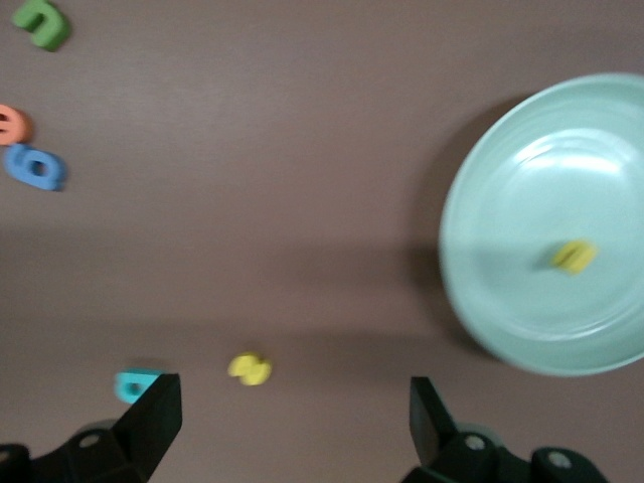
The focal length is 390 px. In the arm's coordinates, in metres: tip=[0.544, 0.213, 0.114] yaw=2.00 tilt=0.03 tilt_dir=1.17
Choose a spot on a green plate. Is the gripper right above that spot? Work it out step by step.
Green plate: at (504, 202)
Spot straight below the gripper: (304, 302)
Offset right in the image ≈ 0.140 m
Offset up in the image ≈ 0.071 m
Image right, in the arm's axes = (cos(yaw), sin(yaw)) = (cos(2.00), sin(2.00)) = (-0.416, 0.909)
Image up, in the arm's axes = (-sin(yaw), cos(yaw)) = (-0.909, -0.416)
Move = offset right × image right + offset up × image up = 0.140 × (-0.416, 0.909) + 0.071 × (-0.909, -0.416) = (-0.123, 0.098) m
Target = tip + move = (0.544, 0.213) + (-0.123, 0.098) = (0.421, 0.311) m
Distance to move = √((-0.123)² + 0.098²) = 0.157 m
Lined up (within 0.02 m)? 0.157 ≥ 0.02, so no
